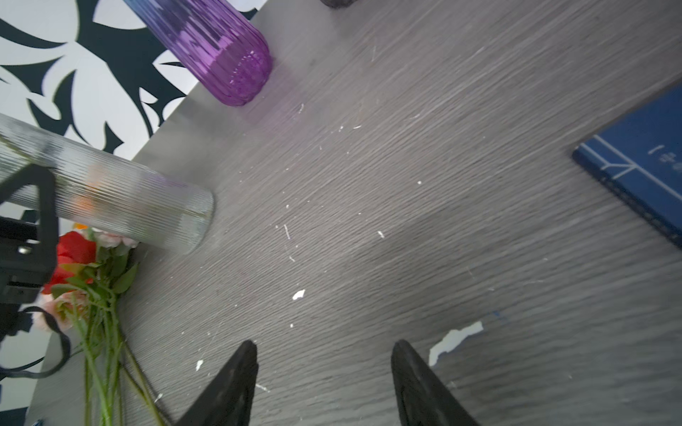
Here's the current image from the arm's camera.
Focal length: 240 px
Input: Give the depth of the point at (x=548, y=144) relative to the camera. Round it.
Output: 13 centimeters
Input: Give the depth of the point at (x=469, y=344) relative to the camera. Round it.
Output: 12 centimeters
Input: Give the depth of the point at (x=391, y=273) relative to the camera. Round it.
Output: 15 centimeters
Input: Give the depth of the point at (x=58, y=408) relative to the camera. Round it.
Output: 37 centimeters
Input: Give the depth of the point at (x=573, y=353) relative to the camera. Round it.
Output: 10 centimeters
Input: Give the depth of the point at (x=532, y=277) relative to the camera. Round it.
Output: 11 centimeters
